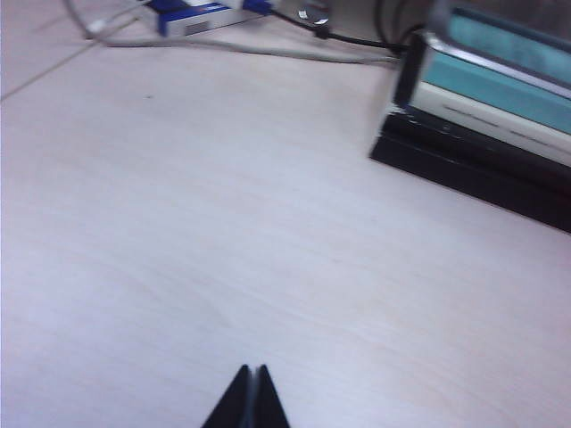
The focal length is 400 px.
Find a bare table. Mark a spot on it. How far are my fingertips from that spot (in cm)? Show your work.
Where the fingertips would meet: pixel (252, 370), depth ~ 9.6 cm
Bare table: pixel (224, 224), depth ~ 31.4 cm
Forward = object depth - fingertip depth = 31.4 - 9.6 = 21.8 cm
Right of the fingertips ~ -4.3 cm
Down from the fingertips ~ -2.8 cm
Distance = sqrt(forward**2 + right**2 + down**2) = sqrt(21.8**2 + (-4.3)**2 + (-2.8)**2) = 22.4 cm
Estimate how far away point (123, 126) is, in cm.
36.5
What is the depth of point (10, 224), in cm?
27.5
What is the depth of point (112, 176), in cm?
32.2
